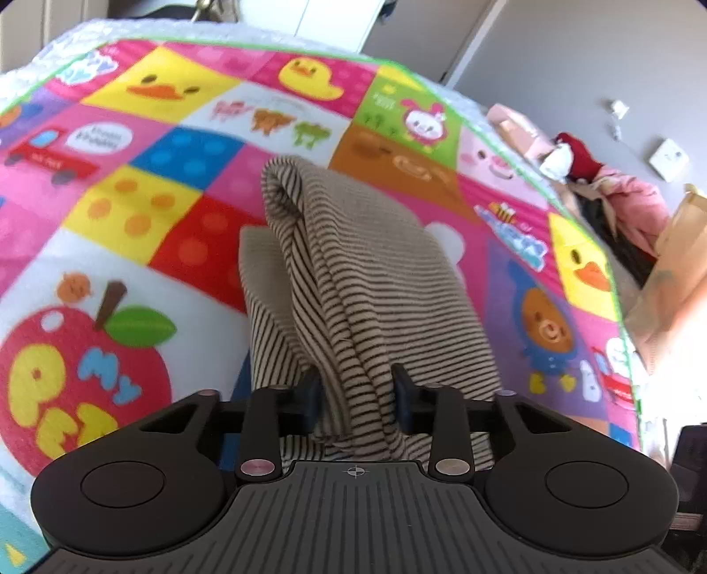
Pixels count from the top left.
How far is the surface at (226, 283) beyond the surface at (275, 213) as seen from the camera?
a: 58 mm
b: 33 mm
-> a: 58 mm
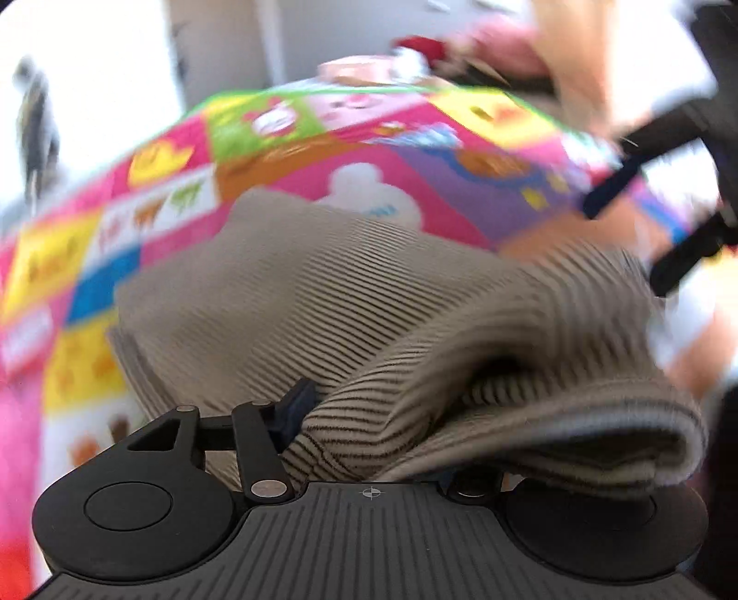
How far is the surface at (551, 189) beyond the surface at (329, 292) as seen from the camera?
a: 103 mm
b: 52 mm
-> a: 103 mm
